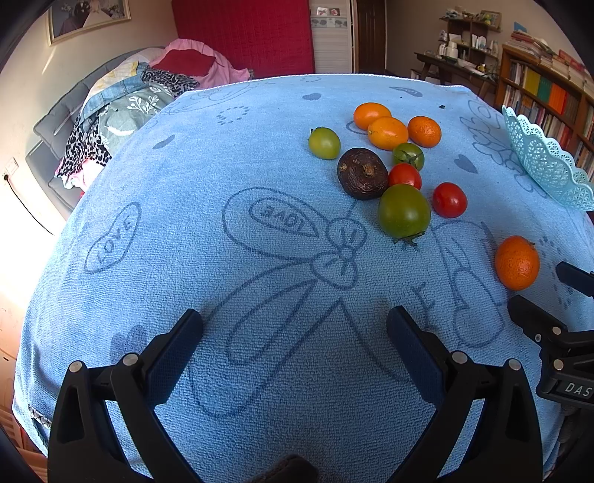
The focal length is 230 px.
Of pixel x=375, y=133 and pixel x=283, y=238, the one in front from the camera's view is pixel x=283, y=238.
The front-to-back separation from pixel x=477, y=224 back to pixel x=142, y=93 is 54 cm.
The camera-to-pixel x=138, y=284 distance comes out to 13 cm.
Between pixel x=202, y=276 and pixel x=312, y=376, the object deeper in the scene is pixel x=202, y=276.
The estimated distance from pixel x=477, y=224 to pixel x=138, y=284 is 26 cm.
